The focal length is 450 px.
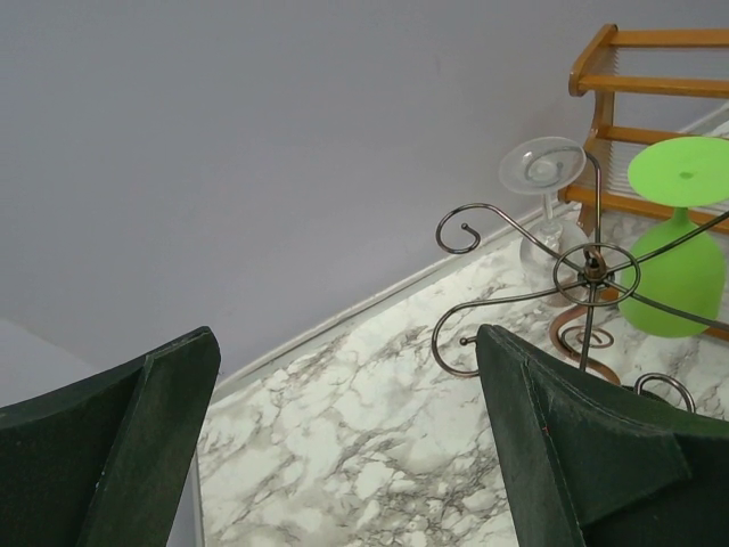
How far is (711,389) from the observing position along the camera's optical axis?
20.75 inches

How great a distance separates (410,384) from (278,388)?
0.234 m

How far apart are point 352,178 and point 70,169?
0.344 metres

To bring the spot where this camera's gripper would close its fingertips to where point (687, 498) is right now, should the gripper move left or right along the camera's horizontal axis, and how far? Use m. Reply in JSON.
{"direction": "right", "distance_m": 0.048}

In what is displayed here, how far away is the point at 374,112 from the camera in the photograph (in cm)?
58.3

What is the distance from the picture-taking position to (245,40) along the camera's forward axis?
0.476 m

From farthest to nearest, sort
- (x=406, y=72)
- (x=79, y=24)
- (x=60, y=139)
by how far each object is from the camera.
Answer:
1. (x=406, y=72)
2. (x=60, y=139)
3. (x=79, y=24)

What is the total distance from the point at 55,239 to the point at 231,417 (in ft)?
1.264

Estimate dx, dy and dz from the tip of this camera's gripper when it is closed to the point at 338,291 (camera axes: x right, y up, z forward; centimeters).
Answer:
(-4.4, -0.2, 62.5)

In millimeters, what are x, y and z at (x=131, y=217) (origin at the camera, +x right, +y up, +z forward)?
(-301, 79, 563)

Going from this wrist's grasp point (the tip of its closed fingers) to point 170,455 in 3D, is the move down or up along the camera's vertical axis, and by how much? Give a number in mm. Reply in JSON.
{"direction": "down", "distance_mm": 26}

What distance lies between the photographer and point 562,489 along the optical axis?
0.287 feet

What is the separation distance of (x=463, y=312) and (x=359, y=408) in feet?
0.729

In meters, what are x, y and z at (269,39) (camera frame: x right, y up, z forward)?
(-0.109, 0.262, 0.484)

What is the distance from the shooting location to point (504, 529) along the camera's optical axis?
51.8 cm

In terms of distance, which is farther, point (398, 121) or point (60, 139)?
point (398, 121)

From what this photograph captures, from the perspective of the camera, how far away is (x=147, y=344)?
71.0 centimetres

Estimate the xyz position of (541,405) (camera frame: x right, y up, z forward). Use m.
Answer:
(0.038, -0.027, 0.097)

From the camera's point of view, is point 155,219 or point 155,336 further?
point 155,336

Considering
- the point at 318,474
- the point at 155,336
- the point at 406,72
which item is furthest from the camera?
the point at 155,336

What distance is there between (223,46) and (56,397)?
19.01 inches

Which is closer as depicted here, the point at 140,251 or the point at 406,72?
the point at 406,72

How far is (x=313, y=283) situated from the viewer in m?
0.742

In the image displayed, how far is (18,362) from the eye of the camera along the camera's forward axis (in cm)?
56.7

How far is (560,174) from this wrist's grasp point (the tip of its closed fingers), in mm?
295

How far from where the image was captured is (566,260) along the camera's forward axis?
333 mm

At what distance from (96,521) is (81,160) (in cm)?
52.9
